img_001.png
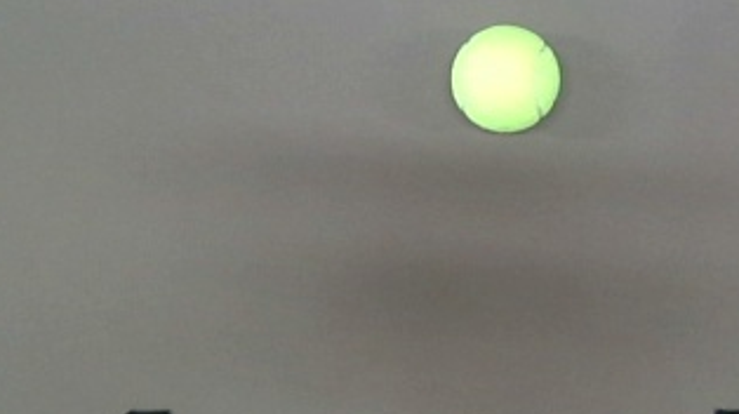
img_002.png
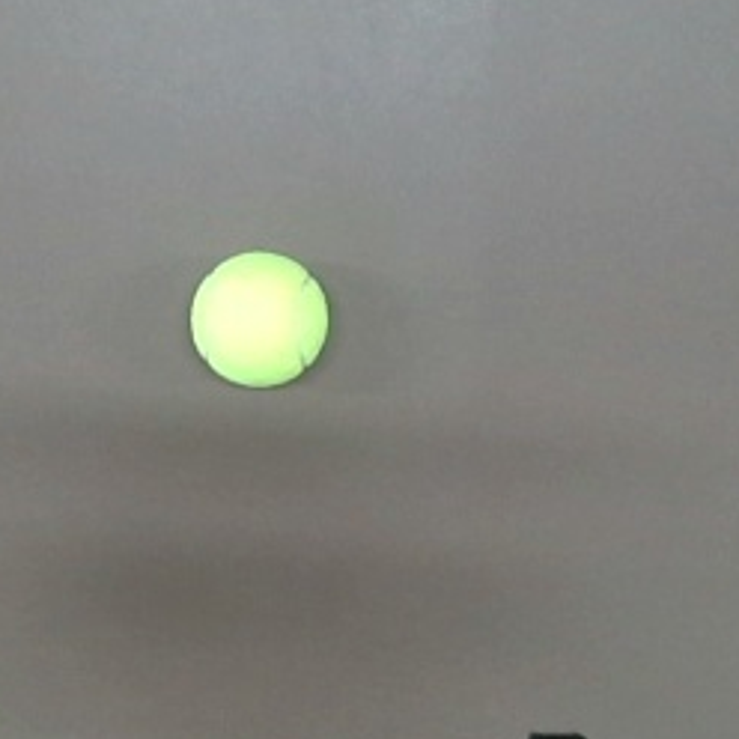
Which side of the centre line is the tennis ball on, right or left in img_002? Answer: left
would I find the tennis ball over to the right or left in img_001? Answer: right
